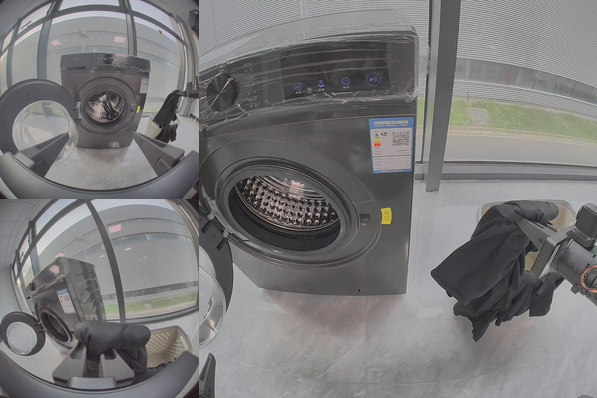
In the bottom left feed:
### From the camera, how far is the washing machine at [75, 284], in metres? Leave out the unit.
0.274

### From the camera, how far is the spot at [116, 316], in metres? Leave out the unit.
0.974

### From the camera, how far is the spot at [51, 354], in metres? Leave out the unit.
0.573

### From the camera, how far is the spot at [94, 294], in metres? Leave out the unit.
0.455

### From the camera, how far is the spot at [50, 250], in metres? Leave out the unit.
0.865

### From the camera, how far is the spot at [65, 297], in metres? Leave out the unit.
0.250

